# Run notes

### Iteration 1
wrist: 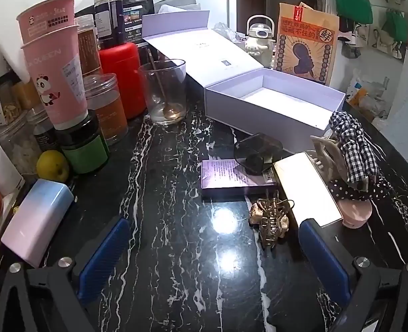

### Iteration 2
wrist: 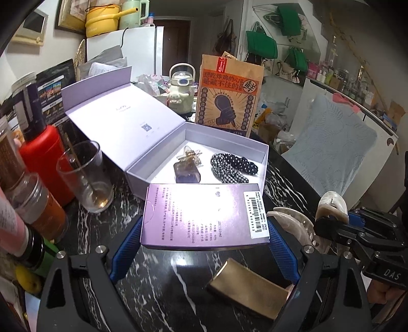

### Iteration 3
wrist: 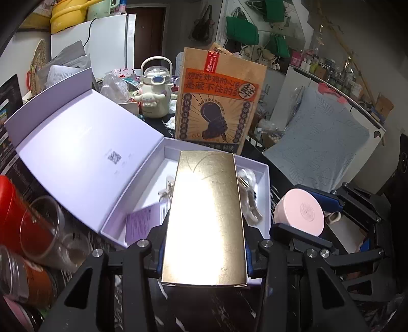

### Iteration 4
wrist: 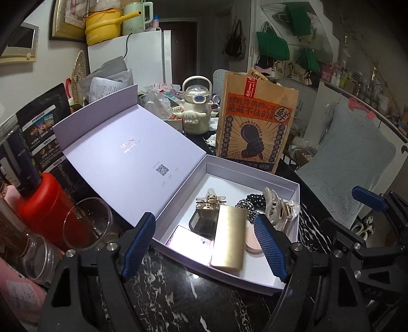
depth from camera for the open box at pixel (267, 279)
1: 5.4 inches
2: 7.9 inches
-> 2
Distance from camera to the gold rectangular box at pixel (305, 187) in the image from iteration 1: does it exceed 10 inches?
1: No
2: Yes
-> 1
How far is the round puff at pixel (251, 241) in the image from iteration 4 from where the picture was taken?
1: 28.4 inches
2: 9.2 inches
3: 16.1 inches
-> 2
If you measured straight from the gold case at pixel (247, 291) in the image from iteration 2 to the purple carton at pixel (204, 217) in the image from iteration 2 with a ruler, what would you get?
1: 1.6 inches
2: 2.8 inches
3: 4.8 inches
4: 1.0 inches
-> 3
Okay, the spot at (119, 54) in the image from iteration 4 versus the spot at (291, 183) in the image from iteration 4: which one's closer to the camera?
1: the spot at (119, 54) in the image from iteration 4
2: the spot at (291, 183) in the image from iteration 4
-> 2
